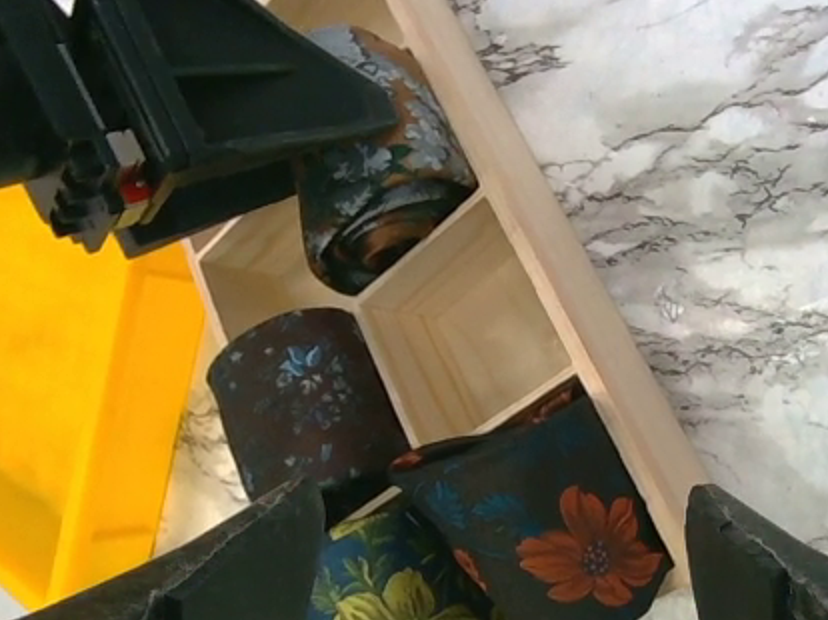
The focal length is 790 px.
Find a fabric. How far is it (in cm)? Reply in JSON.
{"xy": [375, 195], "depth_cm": 26.4}
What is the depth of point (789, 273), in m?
0.28
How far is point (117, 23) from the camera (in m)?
0.20
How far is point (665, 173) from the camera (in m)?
0.31
